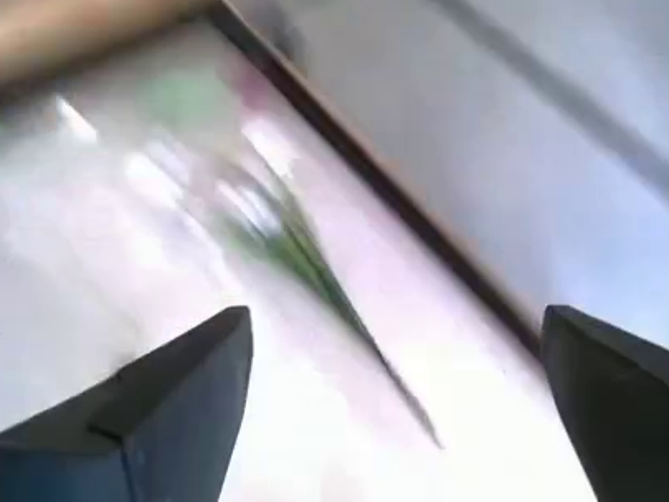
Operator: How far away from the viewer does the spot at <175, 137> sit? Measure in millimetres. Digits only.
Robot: 577
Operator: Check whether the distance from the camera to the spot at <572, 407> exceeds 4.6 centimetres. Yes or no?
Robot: yes
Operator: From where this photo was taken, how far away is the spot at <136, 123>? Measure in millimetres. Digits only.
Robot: 582
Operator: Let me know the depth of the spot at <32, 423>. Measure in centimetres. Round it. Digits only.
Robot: 6
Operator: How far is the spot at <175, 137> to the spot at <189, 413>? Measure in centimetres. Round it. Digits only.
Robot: 54
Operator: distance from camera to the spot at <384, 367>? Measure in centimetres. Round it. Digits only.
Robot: 47
